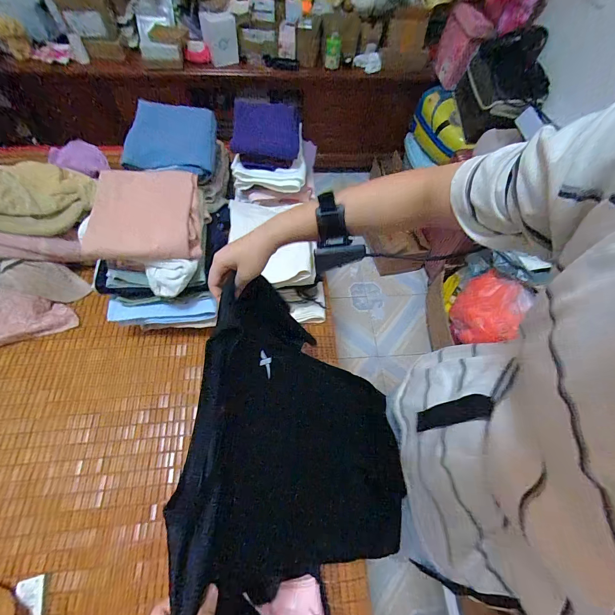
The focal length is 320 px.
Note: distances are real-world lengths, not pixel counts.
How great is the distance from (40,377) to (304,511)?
0.71m

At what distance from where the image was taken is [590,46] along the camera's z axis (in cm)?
119.7

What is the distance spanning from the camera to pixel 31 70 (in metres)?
1.42

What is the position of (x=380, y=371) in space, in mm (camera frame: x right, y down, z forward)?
(307, 269, 1364)

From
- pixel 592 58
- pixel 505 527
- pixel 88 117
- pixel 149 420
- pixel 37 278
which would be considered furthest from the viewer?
pixel 88 117

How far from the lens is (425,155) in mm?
1510

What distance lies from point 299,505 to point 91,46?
1772 mm

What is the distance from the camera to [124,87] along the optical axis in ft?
4.75

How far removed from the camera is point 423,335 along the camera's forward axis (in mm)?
1472

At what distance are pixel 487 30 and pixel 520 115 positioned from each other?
1.053ft

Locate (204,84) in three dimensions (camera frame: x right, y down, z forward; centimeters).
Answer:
(-45.5, -98.7, 143.2)

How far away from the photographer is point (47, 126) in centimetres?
167.0

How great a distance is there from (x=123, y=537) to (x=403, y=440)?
588 mm

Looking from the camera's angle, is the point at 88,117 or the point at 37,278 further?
the point at 88,117

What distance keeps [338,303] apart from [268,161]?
772 millimetres

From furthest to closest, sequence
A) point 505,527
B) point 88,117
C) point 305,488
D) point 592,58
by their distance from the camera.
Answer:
point 88,117 > point 592,58 > point 305,488 > point 505,527

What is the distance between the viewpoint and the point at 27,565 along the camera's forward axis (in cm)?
60.9

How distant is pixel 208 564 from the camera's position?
0.45m

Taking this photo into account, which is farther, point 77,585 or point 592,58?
point 592,58

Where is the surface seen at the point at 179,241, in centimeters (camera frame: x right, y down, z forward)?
(-27.3, -14.0, 69.0)

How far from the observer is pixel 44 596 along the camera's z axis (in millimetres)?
591

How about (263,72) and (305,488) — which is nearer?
(305,488)

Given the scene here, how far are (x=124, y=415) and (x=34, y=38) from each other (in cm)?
159.9
